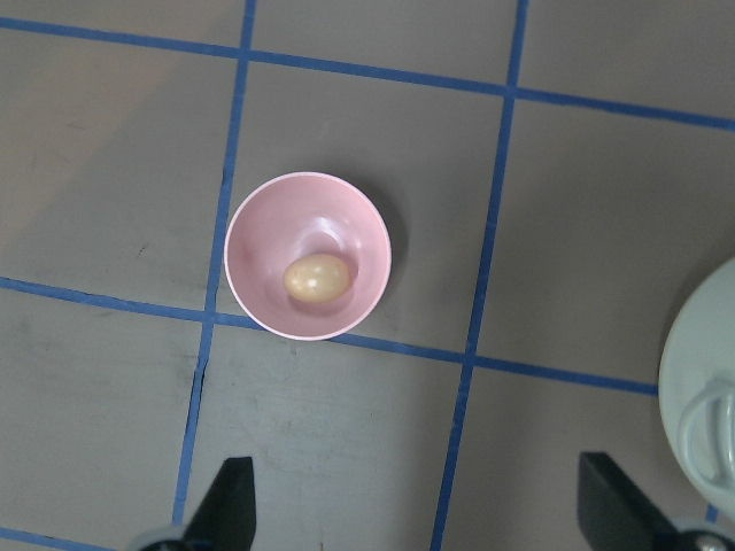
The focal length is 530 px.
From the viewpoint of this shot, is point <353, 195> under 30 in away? Yes
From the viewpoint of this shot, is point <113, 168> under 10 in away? No
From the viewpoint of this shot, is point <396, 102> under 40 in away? Yes
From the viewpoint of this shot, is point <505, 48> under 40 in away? Yes
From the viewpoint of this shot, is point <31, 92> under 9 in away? No
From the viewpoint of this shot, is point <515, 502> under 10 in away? No
